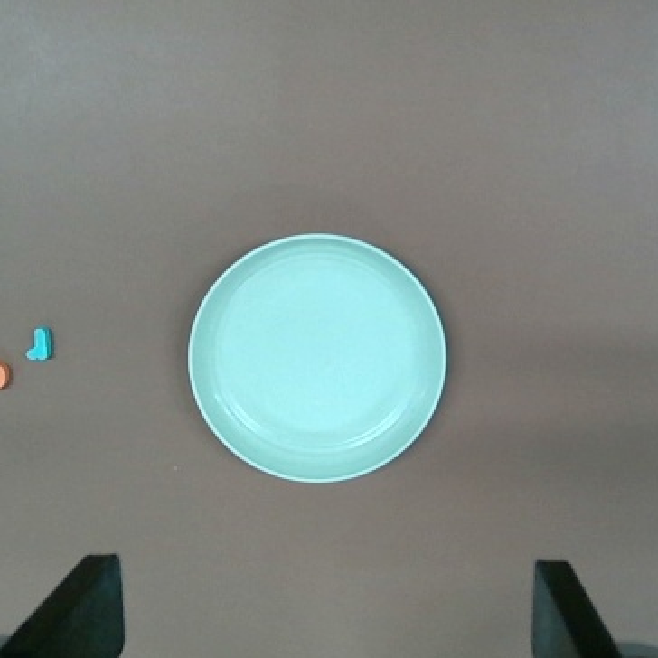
Horizontally, the blue plate seen at 317,358 is offset from the gripper to the left.
Along the gripper's pointing direction, the blue plate seen at 317,358 lies ahead of the fingertips by 40 centimetres.
